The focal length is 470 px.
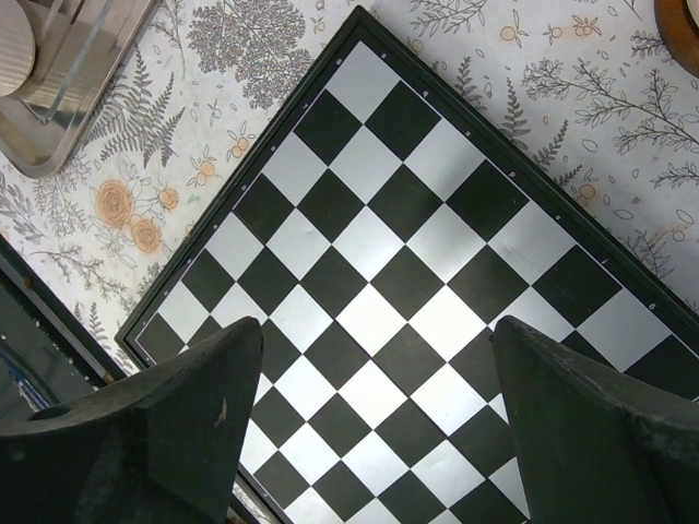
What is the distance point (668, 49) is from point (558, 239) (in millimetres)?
119

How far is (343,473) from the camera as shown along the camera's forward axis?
334mm

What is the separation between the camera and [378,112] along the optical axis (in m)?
0.293

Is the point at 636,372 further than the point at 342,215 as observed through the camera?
No

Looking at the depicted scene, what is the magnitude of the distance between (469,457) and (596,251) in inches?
5.99

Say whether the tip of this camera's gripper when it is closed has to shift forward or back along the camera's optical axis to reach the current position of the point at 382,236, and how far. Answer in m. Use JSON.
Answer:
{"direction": "forward", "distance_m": 0.152}

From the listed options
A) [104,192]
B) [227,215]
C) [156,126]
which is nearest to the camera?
[227,215]

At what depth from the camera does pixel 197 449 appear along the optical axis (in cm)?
9.9

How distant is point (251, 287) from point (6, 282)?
29.2 centimetres

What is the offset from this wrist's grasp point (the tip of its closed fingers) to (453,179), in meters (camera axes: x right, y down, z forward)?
(0.054, -0.069, 0.132)

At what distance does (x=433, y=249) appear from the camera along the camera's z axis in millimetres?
290

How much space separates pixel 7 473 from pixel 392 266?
0.258 meters

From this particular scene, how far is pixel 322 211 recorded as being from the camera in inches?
12.39

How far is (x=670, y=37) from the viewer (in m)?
0.243

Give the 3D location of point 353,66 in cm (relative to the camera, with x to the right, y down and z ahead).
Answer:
(0.3, -12.2, 29.6)

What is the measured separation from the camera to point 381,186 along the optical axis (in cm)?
29.8

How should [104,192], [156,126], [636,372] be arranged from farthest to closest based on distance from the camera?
[104,192], [156,126], [636,372]

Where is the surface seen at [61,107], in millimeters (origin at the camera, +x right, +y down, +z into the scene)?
(-242, -130, 412)

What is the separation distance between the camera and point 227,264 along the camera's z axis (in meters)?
0.348

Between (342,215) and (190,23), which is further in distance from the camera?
(190,23)

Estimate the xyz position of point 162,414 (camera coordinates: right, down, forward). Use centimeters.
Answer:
(-3.2, 2.6, 8.4)

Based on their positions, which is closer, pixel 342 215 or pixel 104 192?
pixel 342 215

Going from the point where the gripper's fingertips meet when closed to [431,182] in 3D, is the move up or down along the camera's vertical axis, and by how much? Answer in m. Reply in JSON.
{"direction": "up", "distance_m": 0.068}

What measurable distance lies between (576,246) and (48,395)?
0.479 m

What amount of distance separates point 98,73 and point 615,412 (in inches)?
17.04

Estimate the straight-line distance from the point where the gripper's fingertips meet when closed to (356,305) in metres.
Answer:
0.165

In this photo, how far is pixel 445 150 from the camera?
11.04 inches
